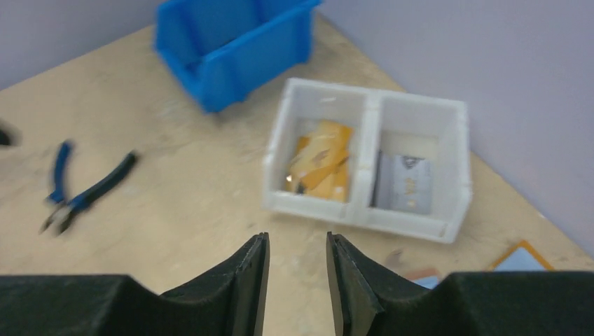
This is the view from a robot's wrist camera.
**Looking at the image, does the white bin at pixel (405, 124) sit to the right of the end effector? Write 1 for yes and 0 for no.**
1

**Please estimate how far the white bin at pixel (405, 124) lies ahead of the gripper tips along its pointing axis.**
29.5 cm.

